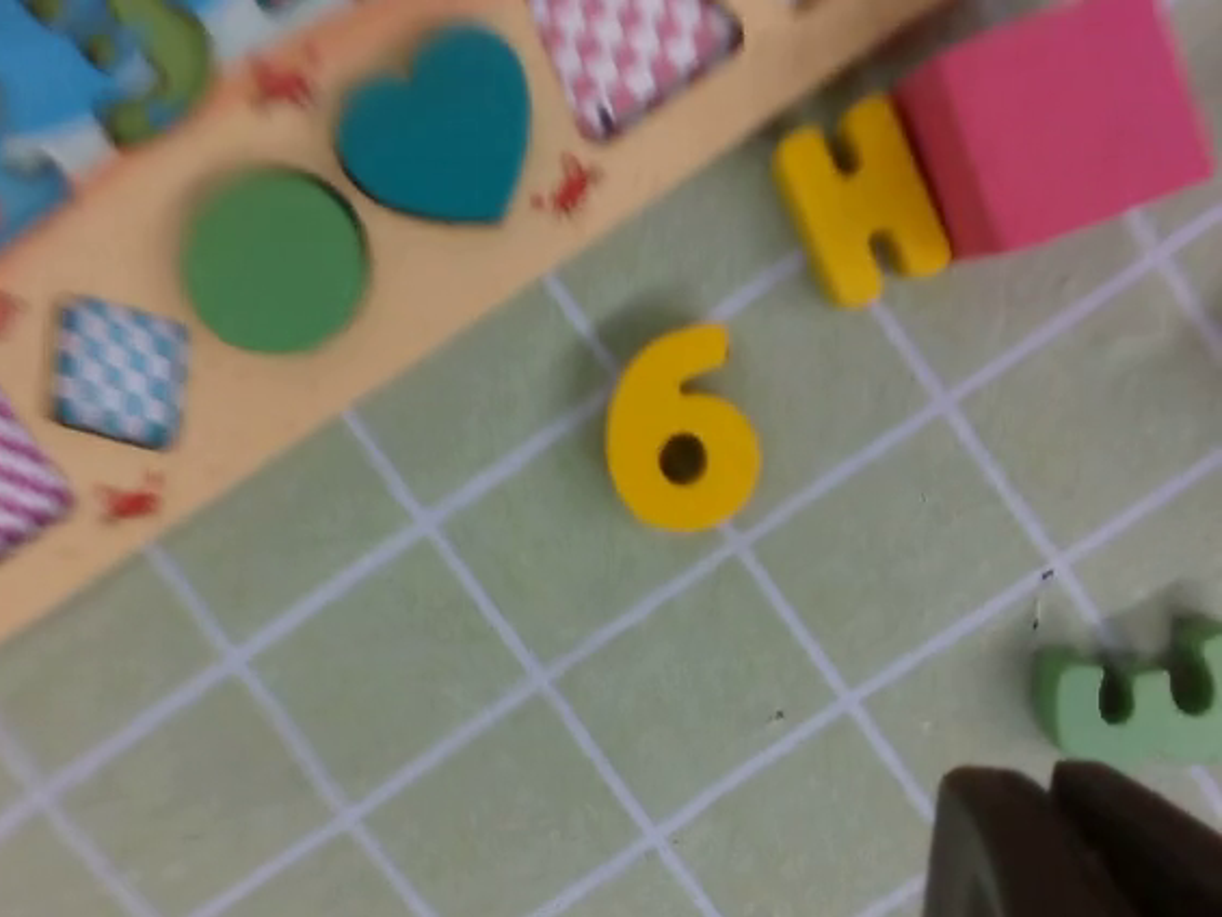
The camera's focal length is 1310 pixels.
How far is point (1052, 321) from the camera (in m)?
0.25
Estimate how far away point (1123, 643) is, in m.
0.26
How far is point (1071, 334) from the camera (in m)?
0.25
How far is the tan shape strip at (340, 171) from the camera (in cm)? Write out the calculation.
Real span: about 6.2 cm
Edges: (261, 54), (450, 333)
Span in pixels = sqrt((450 - 261)^2 + (333 - 54)^2) = 337 px
Distance from the camera = focal length * real span / span in pixels = 1310 * 6.2 / 337 = 24.1 cm
